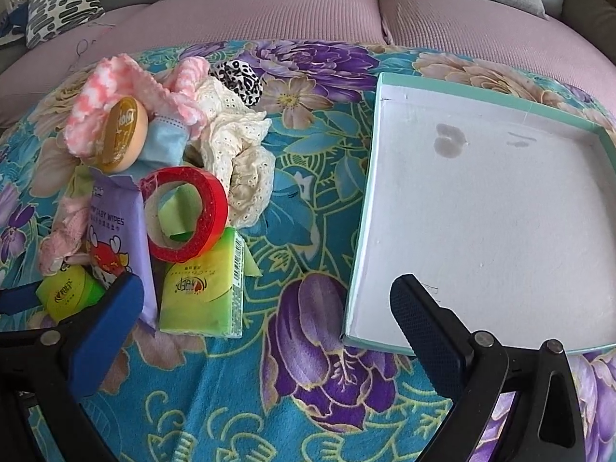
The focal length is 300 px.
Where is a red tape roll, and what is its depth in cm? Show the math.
Position in the image: (211, 222)
Edge pixels: (178, 166), (193, 257)
Span in the image = √((193 - 178)² + (257 - 166)²) = 92 px
Real span ≈ 5.0 cm
Distance = focal length × real span / span in the image = 300 × 5.0 / 92 = 16.3 cm
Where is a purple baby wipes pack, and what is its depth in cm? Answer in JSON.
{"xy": [118, 242], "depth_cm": 15.0}
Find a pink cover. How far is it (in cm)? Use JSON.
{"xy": [450, 22], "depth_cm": 39.8}
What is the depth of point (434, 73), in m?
0.293
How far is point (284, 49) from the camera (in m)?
0.371
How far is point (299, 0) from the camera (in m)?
0.510
